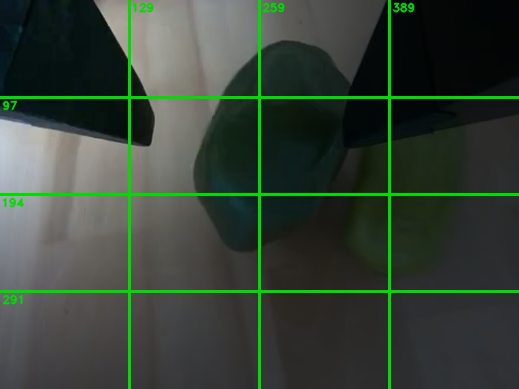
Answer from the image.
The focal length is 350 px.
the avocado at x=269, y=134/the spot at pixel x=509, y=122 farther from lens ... The spot at pixel x=509, y=122.
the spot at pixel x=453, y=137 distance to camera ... 11.6 cm.
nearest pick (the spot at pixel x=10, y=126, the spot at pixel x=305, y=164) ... The spot at pixel x=305, y=164.
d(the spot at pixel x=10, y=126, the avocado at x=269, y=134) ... 14.2 cm.
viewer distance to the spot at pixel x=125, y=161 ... 16.3 cm.
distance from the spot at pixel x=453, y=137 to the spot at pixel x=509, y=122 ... 6.2 cm.
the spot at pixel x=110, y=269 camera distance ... 14.5 cm.
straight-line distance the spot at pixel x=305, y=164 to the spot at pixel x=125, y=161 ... 9.2 cm.
